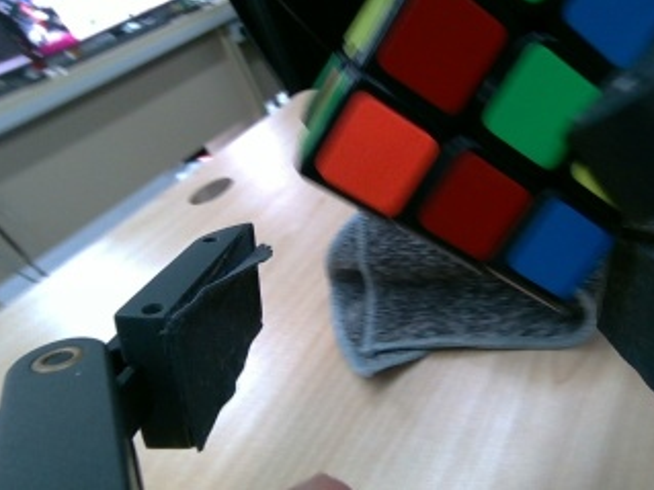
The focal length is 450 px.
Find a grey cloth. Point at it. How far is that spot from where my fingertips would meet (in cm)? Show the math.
Where the fingertips would meet: pixel (424, 251), depth ≈ 11.2 cm
Grey cloth: pixel (417, 304), depth ≈ 23.0 cm
Forward = object depth − fingertip depth = 23.0 − 11.2 = 11.8 cm
Right of the fingertips ≈ 0.7 cm
Down from the fingertips ≈ 2.9 cm
Total distance = √(forward² + right² + down²) = √(11.8² + 0.7² + 2.9²) = 12.2 cm
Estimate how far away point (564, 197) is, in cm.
7.9
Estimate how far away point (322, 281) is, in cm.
28.8
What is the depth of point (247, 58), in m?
1.795
